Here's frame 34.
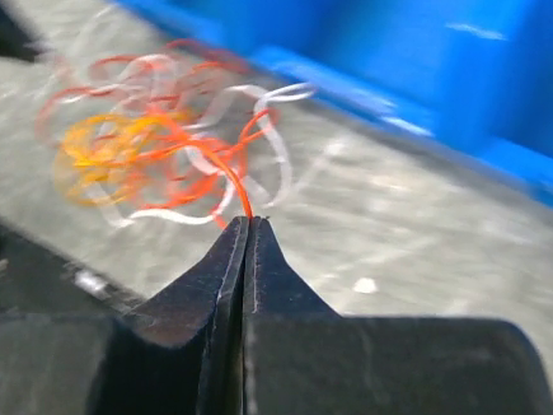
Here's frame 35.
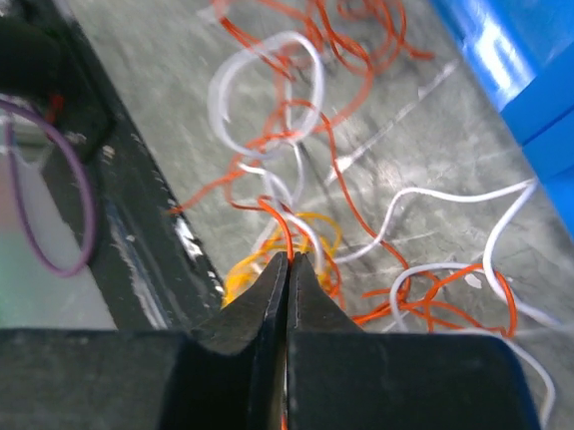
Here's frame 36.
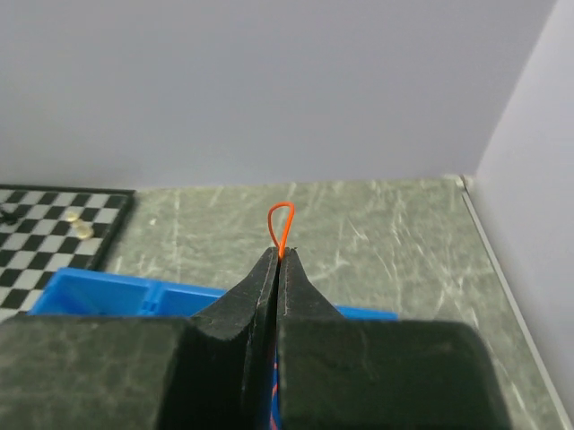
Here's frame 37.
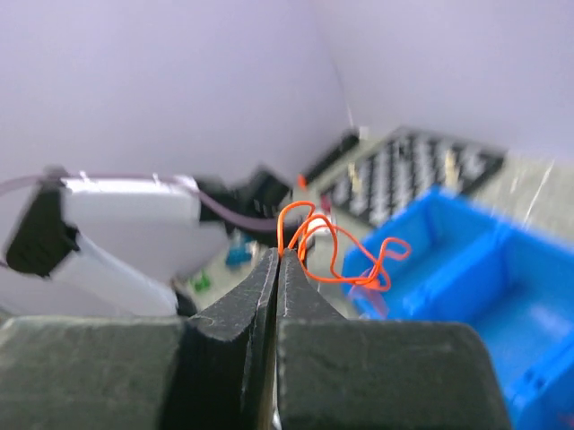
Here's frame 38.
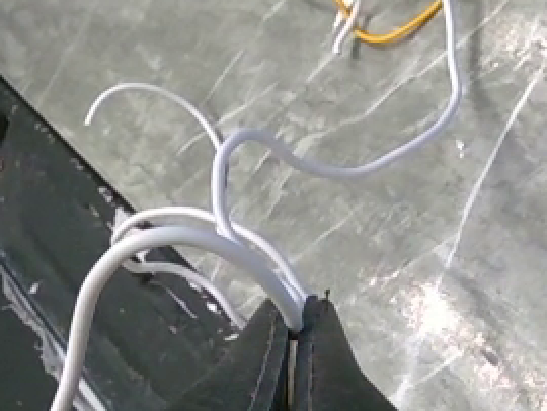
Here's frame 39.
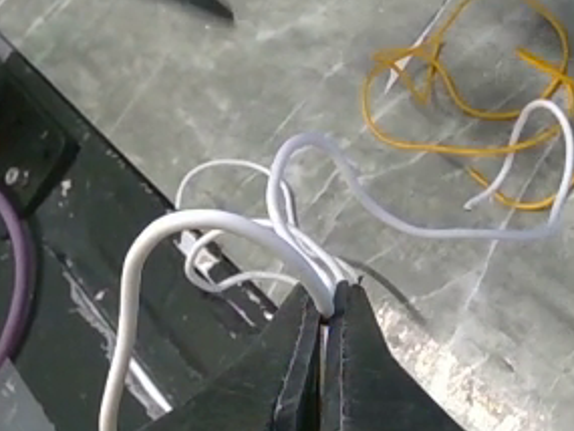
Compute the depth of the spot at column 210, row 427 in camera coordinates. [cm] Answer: 8.1
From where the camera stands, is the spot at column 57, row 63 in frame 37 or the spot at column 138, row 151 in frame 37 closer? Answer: spot at column 57, row 63 in frame 37
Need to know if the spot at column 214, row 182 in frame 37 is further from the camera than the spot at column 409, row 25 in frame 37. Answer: No.
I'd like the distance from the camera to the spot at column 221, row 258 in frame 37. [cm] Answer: 91.1
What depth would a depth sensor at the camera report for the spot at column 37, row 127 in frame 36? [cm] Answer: 63.1
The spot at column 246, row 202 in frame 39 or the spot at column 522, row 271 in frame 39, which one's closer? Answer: spot at column 522, row 271 in frame 39
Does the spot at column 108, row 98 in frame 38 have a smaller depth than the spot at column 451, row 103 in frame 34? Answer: No.
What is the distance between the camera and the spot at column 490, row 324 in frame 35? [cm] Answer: 17.4
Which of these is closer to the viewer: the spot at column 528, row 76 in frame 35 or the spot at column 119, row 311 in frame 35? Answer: spot at column 528, row 76 in frame 35
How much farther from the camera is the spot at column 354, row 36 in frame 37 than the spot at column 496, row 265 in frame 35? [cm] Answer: 73.9
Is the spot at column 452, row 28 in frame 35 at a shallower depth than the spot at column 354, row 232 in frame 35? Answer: Yes.
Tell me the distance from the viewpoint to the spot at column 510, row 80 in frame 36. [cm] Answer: 56.0
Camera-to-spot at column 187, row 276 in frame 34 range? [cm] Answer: 9.9
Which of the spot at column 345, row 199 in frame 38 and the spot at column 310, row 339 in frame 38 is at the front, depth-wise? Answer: spot at column 310, row 339 in frame 38
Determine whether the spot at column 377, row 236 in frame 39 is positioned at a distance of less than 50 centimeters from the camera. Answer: Yes.
